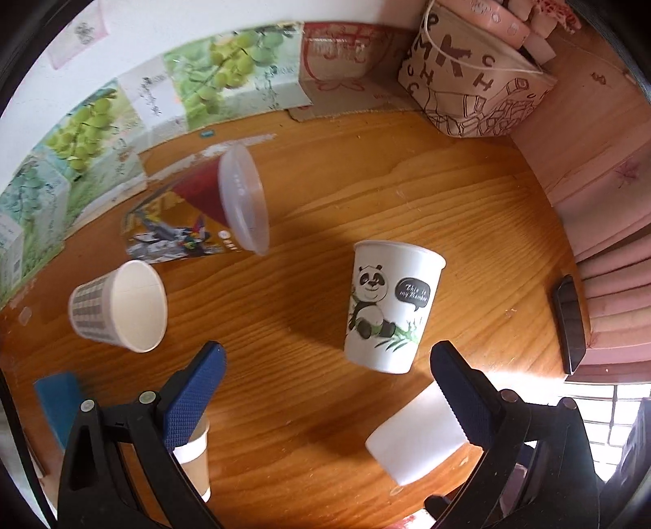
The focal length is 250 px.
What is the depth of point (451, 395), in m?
0.09
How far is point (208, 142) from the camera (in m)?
0.23
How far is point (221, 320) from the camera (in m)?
0.20
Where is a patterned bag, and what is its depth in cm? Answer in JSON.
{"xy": [471, 83], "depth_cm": 18.8}
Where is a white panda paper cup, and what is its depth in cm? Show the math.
Pixel: (394, 276)
Opposite edges: (364, 365), (404, 243)
Span in the image = sqrt((404 - 364)^2 + (365 - 243)^2) = 128 px
Actual span ≈ 8.4 cm
Depth = focal length * actual span / span in the image = 250 * 8.4 / 128 = 16.4 cm
